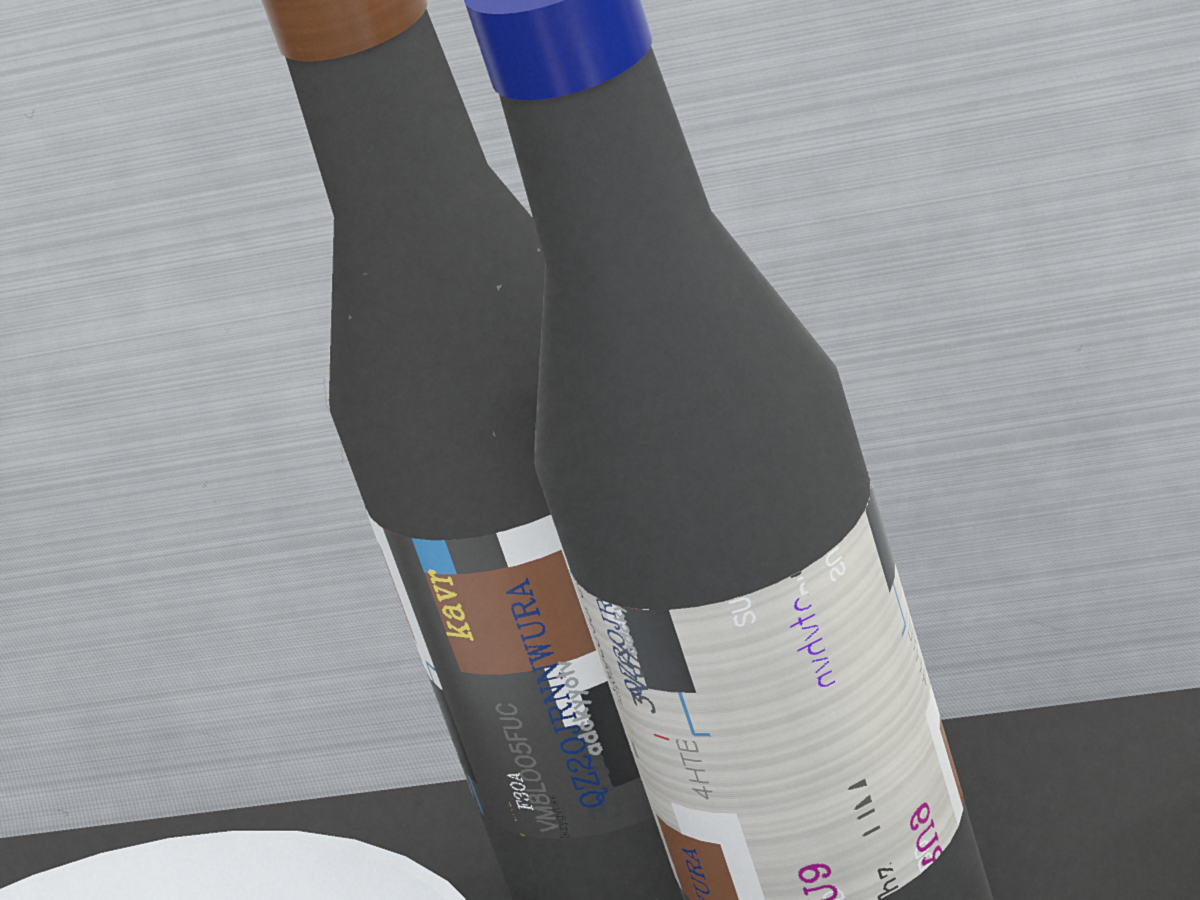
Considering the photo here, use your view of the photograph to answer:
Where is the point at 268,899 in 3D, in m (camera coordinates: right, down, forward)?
(-0.069, 0.094, 0.762)

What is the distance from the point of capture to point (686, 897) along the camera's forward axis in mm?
726

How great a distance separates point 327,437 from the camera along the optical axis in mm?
1192

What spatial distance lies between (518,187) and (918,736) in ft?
1.496

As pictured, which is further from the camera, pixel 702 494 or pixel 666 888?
pixel 666 888

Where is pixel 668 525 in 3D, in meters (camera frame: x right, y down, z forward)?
(0.012, 0.014, 0.662)

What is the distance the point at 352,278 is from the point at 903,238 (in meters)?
0.430

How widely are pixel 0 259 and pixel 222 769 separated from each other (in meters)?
0.208

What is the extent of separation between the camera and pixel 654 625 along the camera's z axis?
676 millimetres

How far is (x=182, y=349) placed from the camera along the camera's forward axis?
1.184m

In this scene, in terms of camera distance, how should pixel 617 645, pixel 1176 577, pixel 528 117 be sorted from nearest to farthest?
pixel 528 117 < pixel 617 645 < pixel 1176 577

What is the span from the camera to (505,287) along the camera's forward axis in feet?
2.311

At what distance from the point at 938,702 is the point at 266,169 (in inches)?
11.14

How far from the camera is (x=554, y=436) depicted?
672 mm

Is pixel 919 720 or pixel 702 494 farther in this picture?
pixel 919 720

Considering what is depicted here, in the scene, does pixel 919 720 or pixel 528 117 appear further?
pixel 919 720

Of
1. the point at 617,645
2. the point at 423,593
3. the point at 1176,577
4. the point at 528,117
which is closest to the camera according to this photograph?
the point at 528,117

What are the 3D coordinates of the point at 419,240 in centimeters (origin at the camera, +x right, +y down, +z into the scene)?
(-3.5, -4.0, 69.9)

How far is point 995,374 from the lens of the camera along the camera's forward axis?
1132mm

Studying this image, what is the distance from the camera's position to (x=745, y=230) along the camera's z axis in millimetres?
1122

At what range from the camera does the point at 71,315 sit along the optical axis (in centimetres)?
118.6

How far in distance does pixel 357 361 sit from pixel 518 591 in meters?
0.056

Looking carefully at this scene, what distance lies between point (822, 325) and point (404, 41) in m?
0.462
